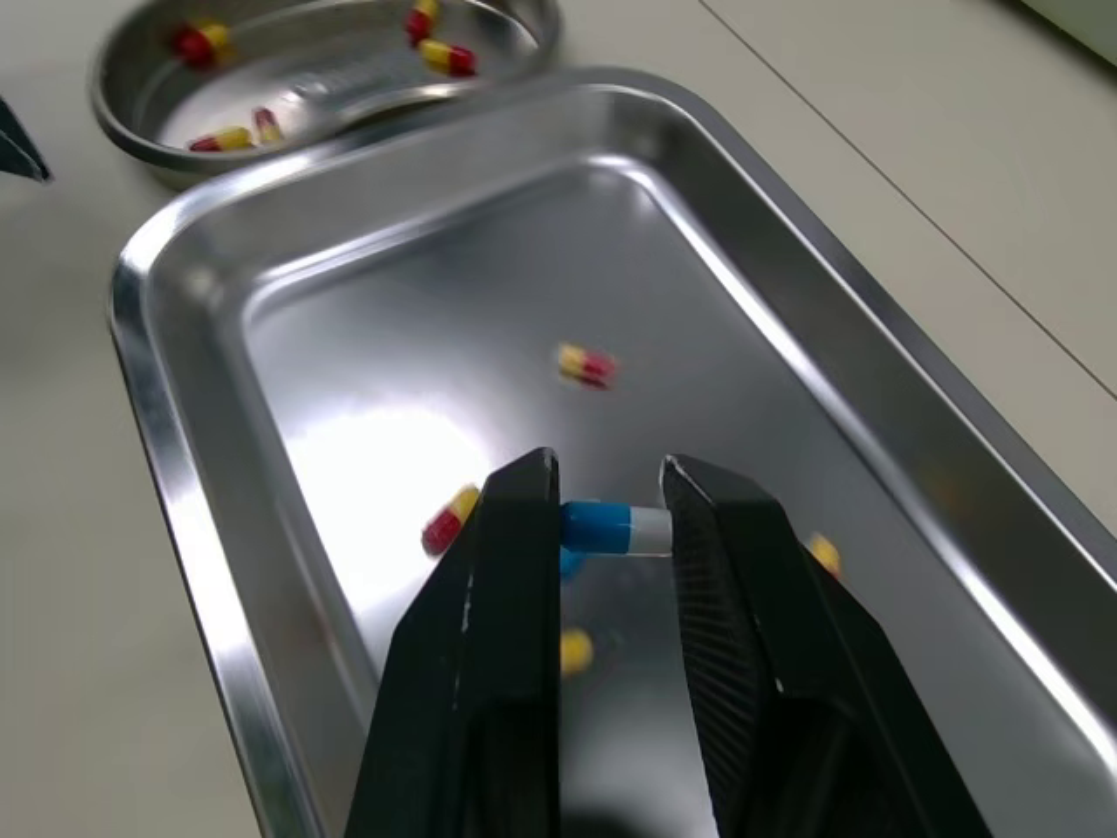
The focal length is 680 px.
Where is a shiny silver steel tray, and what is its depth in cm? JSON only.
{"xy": [342, 315], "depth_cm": 22.5}
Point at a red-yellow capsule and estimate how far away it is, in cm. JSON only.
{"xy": [222, 135], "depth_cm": 25.5}
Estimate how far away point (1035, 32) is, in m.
0.321
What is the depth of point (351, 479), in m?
0.199
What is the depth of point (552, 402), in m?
0.214
